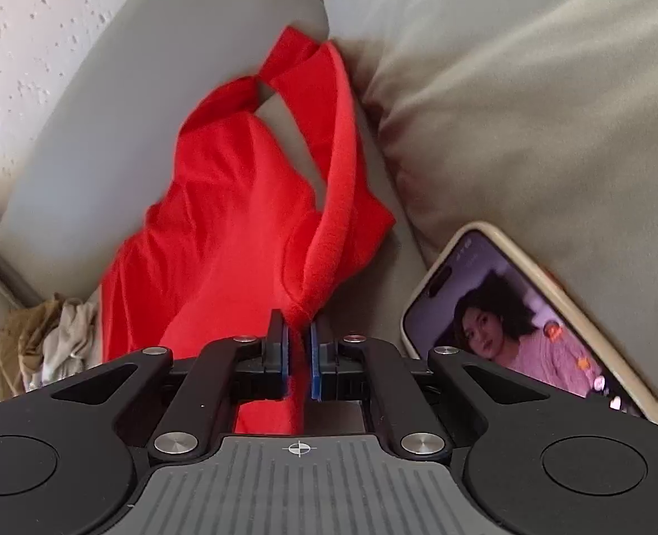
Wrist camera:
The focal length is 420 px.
From where this photo was taken, how far away is the spot at pixel [80, 352]? -> 57.6 centimeters
I'd like the distance from the camera to the spot at pixel [10, 120]. -> 60.6 centimeters
Which is closer: the spot at pixel [556, 364], the spot at pixel [142, 358]? -> the spot at pixel [142, 358]
